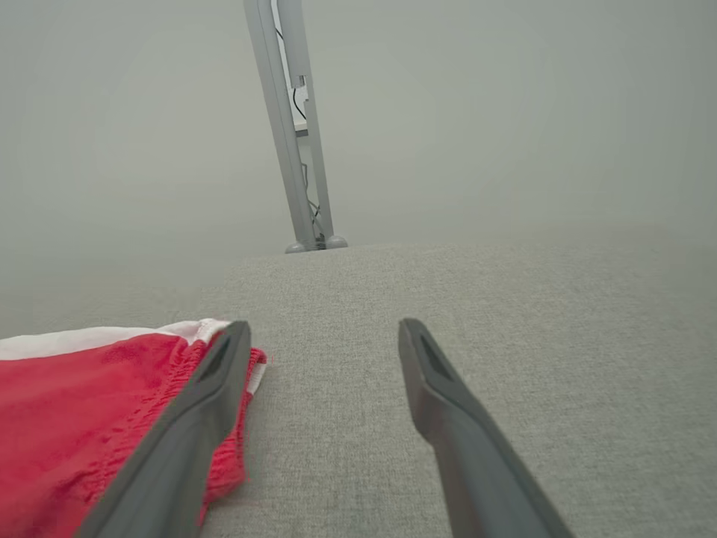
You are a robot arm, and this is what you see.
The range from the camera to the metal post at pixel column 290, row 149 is 60.8 cm.
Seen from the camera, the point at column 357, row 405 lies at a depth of 19.0 cm.
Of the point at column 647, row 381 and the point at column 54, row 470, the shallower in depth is the point at column 54, row 470.
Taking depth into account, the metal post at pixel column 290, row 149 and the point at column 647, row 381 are 54.7 cm apart.
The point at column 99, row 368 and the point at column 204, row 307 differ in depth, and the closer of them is the point at column 99, row 368.
